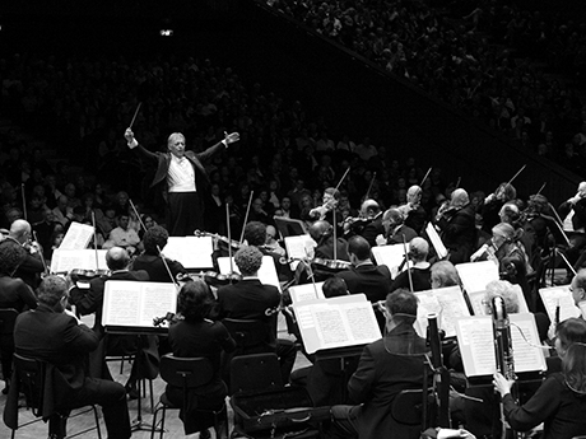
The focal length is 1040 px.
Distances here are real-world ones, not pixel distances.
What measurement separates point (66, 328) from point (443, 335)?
2.47 meters

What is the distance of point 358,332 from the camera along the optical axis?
6.44m

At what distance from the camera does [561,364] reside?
5615 millimetres

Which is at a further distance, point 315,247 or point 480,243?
point 480,243

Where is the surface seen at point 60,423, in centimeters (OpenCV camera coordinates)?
(-155, 136, 695)

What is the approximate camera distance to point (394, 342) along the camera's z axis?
5.50 metres

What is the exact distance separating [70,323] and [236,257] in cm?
145

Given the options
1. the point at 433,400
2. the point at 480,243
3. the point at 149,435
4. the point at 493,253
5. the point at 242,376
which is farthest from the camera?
the point at 480,243

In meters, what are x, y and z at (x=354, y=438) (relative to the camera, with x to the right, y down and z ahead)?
(0.38, 1.34, 6.30)

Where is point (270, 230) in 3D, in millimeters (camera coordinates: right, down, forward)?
(-233, 120, 10864)

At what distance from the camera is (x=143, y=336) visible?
7.75 m

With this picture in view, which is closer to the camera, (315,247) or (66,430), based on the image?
(66,430)

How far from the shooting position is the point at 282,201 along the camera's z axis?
16494 millimetres

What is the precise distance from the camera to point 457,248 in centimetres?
1113

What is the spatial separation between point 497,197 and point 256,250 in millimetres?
5227

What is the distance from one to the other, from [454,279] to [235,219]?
8504 mm

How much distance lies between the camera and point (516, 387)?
5839 millimetres

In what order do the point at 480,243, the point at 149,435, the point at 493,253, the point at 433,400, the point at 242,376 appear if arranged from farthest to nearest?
1. the point at 480,243
2. the point at 493,253
3. the point at 149,435
4. the point at 242,376
5. the point at 433,400

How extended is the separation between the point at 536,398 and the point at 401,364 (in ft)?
2.75

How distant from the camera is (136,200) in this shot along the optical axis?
16.3 m

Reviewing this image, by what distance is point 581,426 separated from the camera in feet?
17.6

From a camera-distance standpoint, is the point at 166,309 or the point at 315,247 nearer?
the point at 166,309

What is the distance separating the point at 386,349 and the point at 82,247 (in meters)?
4.40
